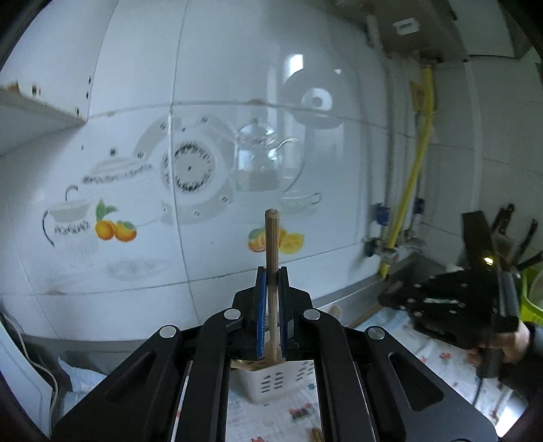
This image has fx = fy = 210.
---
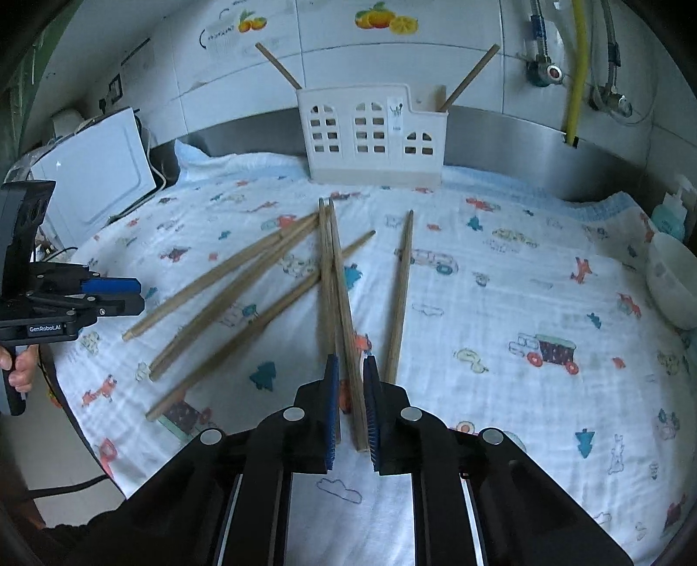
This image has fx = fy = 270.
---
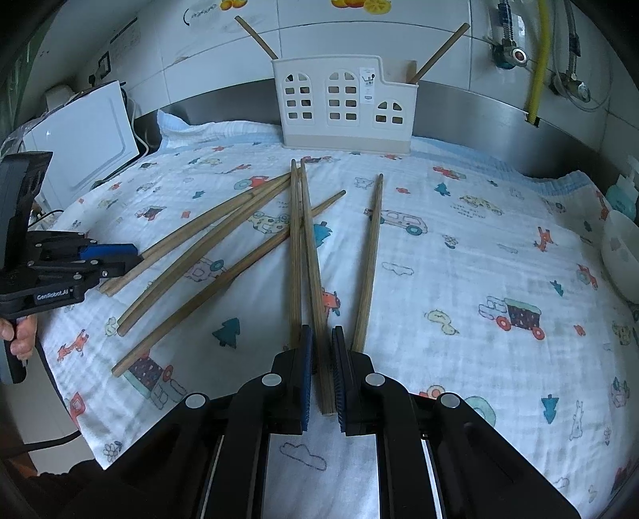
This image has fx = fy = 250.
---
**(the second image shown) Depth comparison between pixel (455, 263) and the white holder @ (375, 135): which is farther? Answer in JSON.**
{"result": "white holder @ (375, 135)"}

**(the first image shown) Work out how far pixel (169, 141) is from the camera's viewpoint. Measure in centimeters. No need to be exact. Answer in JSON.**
{"result_cm": 23}

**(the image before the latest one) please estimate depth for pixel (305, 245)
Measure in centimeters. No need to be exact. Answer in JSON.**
{"result_cm": 24}

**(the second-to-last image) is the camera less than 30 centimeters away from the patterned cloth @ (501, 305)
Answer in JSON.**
{"result": true}

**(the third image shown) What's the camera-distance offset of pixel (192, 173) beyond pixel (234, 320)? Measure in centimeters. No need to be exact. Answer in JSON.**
{"result_cm": 17}

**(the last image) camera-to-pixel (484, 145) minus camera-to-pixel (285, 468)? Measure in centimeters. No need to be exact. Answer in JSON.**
{"result_cm": 22}

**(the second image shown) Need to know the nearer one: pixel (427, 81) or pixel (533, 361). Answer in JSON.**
{"result": "pixel (533, 361)"}

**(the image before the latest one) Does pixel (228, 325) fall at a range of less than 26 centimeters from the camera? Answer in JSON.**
{"result": true}

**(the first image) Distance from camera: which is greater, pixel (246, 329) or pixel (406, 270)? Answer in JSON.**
{"result": "pixel (406, 270)"}

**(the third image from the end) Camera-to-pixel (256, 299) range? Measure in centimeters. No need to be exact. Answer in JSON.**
{"result_cm": 9}

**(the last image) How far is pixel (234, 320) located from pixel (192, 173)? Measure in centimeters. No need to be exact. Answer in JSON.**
{"result_cm": 27}

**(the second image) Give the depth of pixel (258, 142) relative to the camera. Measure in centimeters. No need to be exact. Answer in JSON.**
{"result_cm": 44}

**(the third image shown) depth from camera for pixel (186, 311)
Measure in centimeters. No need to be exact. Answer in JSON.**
{"result_cm": 14}

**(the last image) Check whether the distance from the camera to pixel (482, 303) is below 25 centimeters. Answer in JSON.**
{"result": true}

